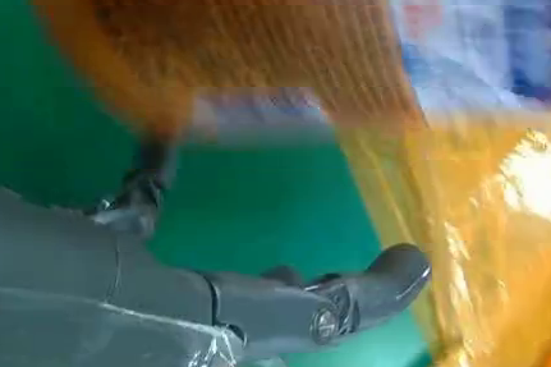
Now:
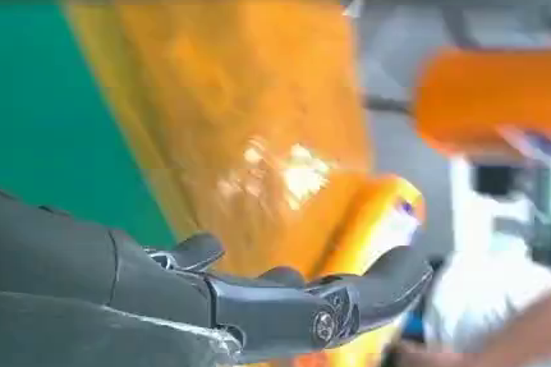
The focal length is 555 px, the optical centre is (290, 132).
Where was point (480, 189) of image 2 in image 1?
out of view
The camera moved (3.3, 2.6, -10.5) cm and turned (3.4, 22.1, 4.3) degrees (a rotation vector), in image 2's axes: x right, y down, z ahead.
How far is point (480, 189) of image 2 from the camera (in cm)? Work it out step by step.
In image 1: out of view, so can't triangulate
Depth by eye ≈ 148.1 cm
